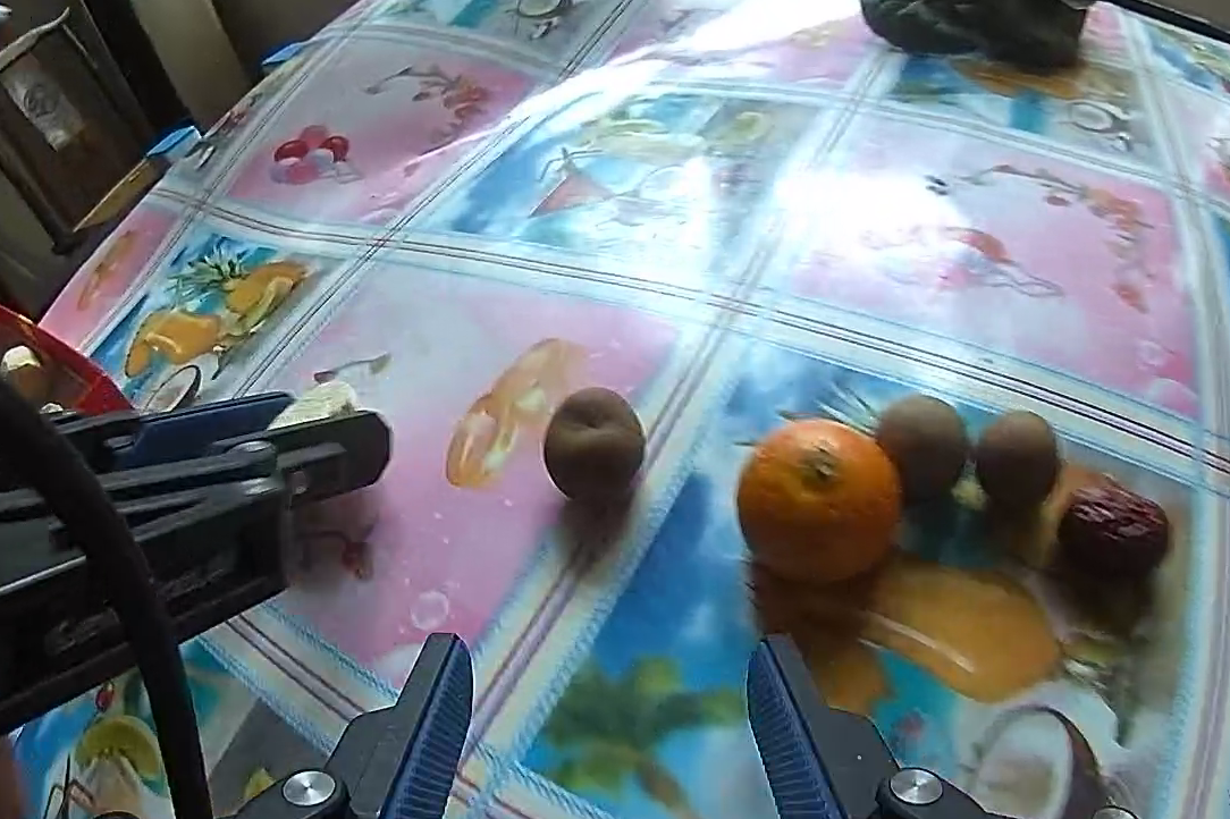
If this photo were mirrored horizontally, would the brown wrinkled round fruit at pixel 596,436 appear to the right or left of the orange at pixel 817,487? right
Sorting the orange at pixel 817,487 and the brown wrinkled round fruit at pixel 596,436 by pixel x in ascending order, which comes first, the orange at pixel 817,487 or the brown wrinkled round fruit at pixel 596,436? the brown wrinkled round fruit
